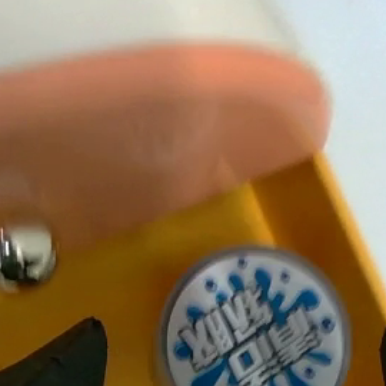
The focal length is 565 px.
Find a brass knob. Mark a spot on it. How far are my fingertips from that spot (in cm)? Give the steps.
Where the fingertips would meet: at (244, 333), depth: about 14.9 cm
Brass knob: at (9, 255), depth: about 12.8 cm
Forward = object depth - fingertip depth = 12.8 - 14.9 = -2.1 cm
Right of the fingertips: about -5.3 cm
Down from the fingertips: about -2.1 cm
Total distance = sqrt(forward^2 + right^2 + down^2) = sqrt((-2.1)^2 + (-5.3)^2 + (-2.1)^2) = 6.1 cm
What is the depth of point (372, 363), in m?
0.209
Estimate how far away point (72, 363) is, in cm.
12.0
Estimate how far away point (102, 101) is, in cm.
11.1
